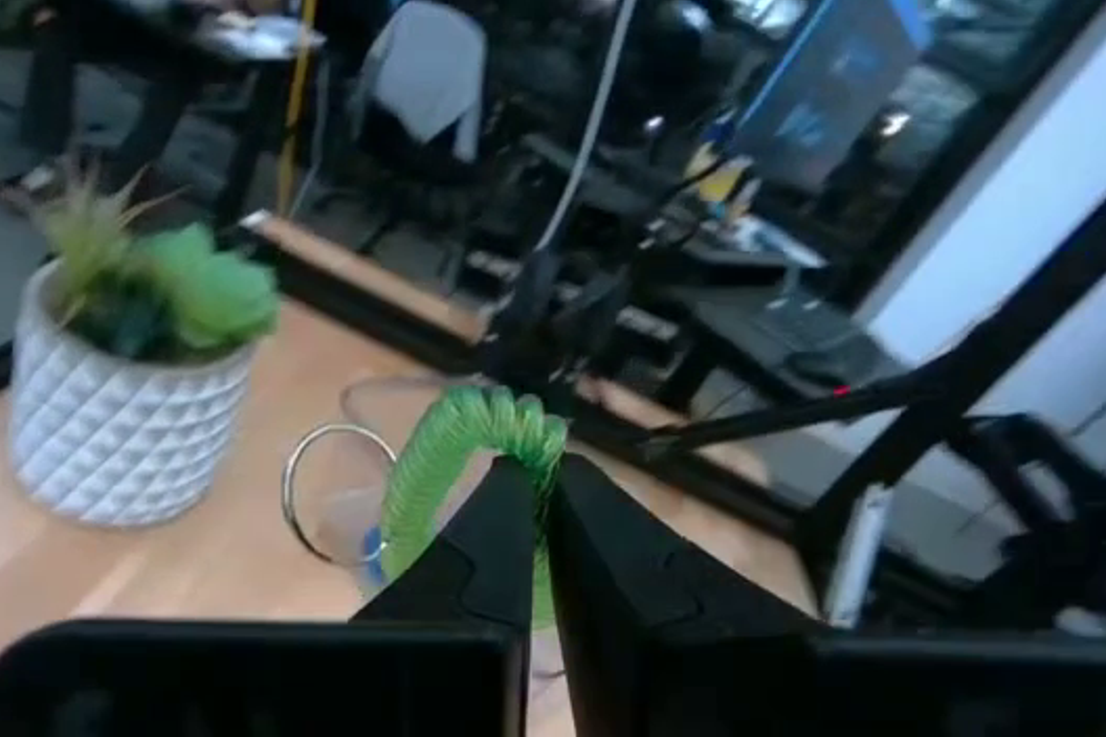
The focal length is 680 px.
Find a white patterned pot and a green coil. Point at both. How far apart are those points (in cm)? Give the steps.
White patterned pot: pixel (120, 421), depth ~ 37.2 cm
Green coil: pixel (474, 421), depth ~ 10.4 cm
Offset across the image ~ 18.8 cm
Depth offset = 37.2 - 10.4 = 26.8 cm
Straight-line distance = sqrt(offset across the image**2 + depth offset**2) = sqrt(18.8**2 + 26.8**2) = 32.7 cm
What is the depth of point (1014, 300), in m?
0.60
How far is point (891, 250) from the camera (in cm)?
313.9
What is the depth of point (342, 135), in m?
3.38
